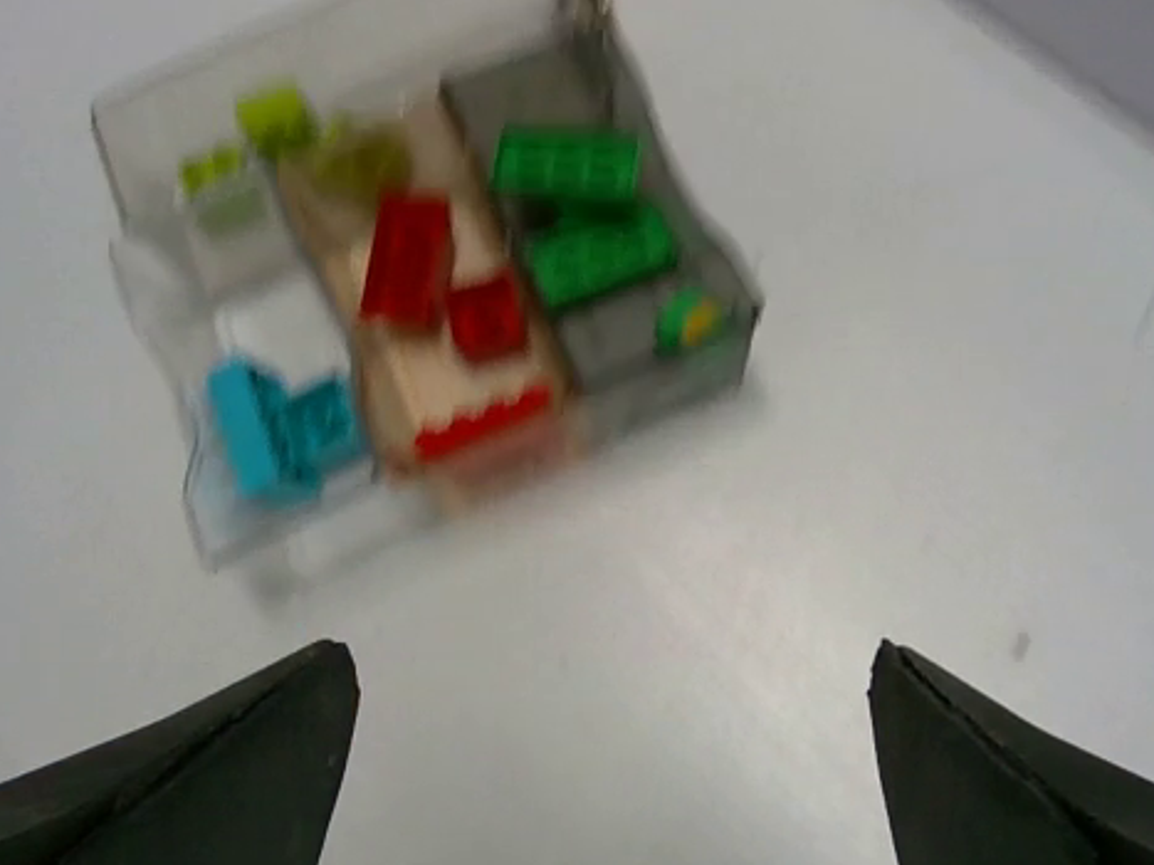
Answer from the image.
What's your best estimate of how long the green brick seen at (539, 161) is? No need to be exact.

0.06 m

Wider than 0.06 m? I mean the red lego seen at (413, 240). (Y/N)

N

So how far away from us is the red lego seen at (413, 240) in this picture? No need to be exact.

0.44 m

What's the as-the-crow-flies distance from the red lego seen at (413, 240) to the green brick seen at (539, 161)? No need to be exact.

0.07 m

